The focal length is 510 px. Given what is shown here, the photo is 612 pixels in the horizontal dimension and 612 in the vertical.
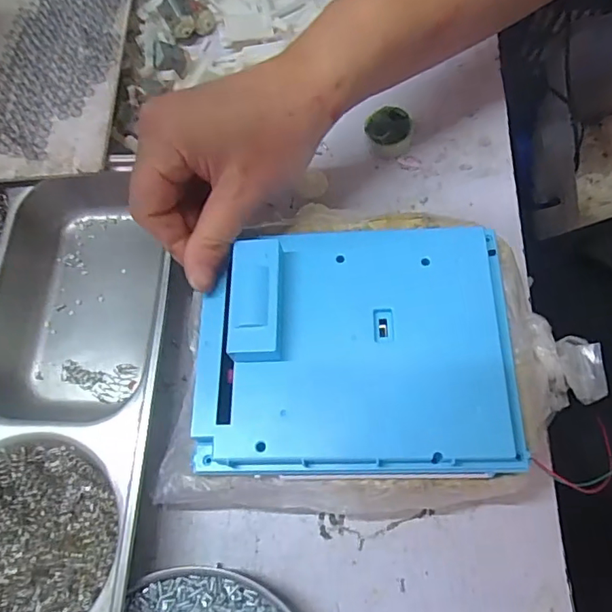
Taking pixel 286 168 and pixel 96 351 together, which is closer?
pixel 286 168

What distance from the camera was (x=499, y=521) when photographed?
26.9cm

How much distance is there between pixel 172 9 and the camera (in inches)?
15.23

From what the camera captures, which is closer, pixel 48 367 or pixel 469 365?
pixel 469 365

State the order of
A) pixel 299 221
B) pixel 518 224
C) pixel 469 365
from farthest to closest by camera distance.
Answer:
1. pixel 518 224
2. pixel 299 221
3. pixel 469 365

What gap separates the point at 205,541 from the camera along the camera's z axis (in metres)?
0.28

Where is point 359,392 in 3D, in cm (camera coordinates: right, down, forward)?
(2.6, 4.2, 24.0)

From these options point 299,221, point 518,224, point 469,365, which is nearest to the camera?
point 469,365

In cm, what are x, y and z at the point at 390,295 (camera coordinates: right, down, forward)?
(4.3, -0.6, 25.8)

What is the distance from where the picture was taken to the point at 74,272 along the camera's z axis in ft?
1.12

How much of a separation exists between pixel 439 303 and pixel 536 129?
1.922 feet

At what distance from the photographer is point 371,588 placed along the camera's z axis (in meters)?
0.26

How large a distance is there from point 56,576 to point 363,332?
0.20 meters

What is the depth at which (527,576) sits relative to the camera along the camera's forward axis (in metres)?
0.26

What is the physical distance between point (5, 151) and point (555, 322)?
15.57 inches

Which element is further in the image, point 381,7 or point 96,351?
point 96,351

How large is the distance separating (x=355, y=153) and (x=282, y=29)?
12.4cm

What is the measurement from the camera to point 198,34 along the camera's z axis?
16.04 inches

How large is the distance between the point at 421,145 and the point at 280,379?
20.6cm

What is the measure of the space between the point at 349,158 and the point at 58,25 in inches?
8.94

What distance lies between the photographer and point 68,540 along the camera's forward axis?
265 millimetres

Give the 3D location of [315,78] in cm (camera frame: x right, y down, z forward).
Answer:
(0.5, -11.0, 24.6)

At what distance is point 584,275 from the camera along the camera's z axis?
36.8cm
